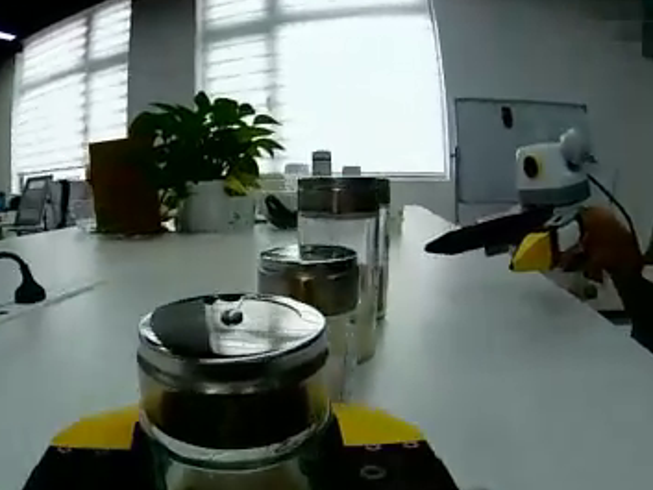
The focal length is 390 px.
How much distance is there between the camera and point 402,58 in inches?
92.61

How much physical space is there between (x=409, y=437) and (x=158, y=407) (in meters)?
0.062

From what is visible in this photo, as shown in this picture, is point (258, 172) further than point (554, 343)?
Yes

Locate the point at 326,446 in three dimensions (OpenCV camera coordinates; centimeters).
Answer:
(0.2, 5.3, 9.4)

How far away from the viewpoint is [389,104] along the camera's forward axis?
7.955ft

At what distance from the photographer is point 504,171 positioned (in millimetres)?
2026

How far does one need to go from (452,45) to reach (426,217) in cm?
157.5

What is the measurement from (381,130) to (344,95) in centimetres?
33.7

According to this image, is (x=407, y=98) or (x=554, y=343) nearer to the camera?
(x=554, y=343)

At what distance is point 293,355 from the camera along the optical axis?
79mm

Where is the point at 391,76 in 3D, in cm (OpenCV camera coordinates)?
(47.0, -109.6, 238.9)

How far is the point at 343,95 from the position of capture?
2.460 metres

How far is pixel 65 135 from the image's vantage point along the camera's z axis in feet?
9.533

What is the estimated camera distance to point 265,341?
0.081m

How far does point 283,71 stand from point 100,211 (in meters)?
1.976

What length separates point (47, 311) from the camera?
0.306m

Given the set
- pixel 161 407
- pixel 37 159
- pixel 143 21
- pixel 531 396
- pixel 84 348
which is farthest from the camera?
pixel 37 159
